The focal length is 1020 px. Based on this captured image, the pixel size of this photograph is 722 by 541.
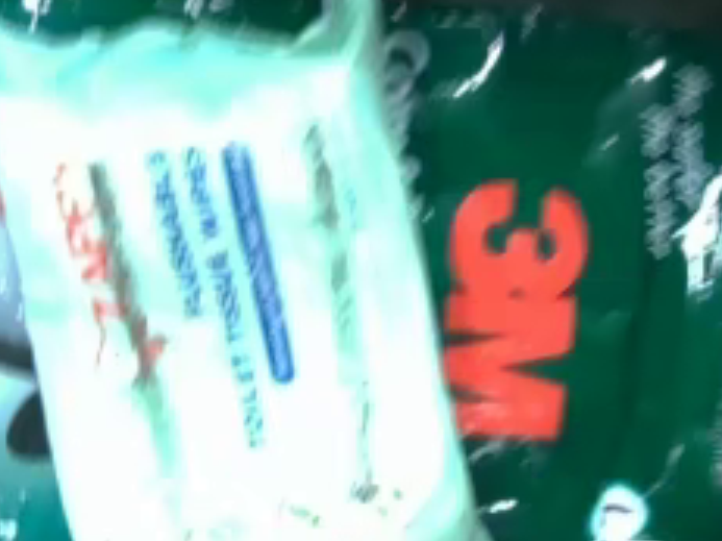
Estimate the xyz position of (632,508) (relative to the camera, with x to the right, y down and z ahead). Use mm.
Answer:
(62, 55, 227)

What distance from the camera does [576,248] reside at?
21.5 cm

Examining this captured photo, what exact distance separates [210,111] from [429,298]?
5.3 cm

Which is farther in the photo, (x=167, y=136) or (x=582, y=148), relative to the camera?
(x=582, y=148)

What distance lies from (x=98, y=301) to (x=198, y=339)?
1.9 centimetres

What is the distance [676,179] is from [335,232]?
0.077 metres

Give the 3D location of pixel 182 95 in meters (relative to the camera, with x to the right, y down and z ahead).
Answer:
(-0.031, -0.031, 0.189)

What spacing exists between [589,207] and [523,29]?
40 millimetres

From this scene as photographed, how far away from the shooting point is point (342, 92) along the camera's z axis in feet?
0.618

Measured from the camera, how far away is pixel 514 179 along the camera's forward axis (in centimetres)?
21.1

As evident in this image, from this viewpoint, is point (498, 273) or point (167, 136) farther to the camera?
point (498, 273)

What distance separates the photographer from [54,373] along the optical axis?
0.640 ft

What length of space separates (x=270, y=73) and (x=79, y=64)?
34 mm

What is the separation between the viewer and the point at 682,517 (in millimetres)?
228

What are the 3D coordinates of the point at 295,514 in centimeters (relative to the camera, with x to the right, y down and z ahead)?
(-1.1, 4.6, 19.7)

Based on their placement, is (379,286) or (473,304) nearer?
(379,286)

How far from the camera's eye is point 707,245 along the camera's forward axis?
0.711ft

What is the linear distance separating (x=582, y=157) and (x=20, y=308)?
11.6 cm

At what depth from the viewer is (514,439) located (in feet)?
0.730

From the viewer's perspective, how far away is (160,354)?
192mm

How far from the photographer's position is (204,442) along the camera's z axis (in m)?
0.194
